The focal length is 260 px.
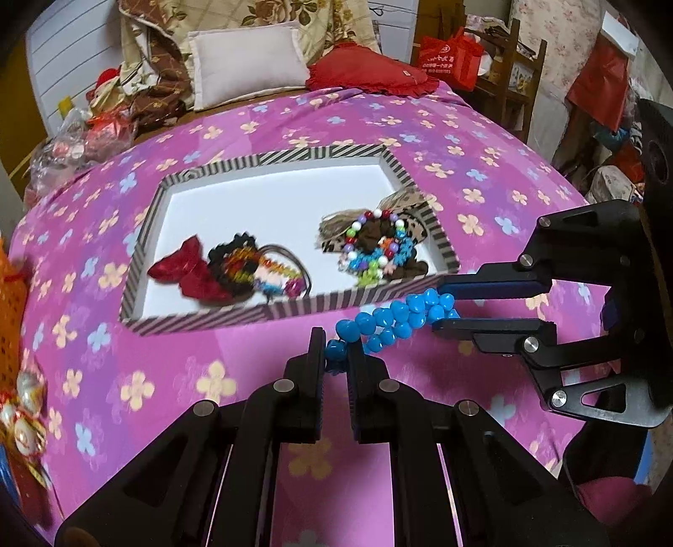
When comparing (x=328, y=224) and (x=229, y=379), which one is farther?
(x=328, y=224)

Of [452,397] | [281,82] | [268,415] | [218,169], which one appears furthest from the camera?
[281,82]

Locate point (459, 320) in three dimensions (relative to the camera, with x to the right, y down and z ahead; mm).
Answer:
(60, 21, 111)

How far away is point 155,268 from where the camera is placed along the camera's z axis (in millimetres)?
225

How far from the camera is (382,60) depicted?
0.622 metres

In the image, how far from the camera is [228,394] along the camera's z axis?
0.190m

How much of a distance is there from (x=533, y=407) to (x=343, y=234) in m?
0.276

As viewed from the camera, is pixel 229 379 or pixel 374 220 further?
pixel 374 220

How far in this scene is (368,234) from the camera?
0.257 m

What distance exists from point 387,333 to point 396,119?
542 mm

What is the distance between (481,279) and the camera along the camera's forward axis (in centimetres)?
11.1

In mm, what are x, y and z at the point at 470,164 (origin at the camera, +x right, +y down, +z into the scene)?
(257, -207, 405)

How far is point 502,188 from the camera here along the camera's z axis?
371 millimetres

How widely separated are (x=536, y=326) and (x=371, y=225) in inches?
7.70

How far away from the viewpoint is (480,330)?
0.103 m

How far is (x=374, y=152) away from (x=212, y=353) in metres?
0.334

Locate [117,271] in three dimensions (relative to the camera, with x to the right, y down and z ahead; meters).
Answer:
(-0.277, -0.005, 0.250)

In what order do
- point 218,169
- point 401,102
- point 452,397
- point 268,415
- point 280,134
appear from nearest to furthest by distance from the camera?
point 268,415, point 452,397, point 218,169, point 280,134, point 401,102

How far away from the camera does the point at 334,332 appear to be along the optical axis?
22.6 centimetres

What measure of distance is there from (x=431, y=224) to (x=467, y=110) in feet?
2.189

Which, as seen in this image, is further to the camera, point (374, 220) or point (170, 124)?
point (170, 124)

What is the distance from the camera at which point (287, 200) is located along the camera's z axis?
0.315 metres

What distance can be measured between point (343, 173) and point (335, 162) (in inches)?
0.84
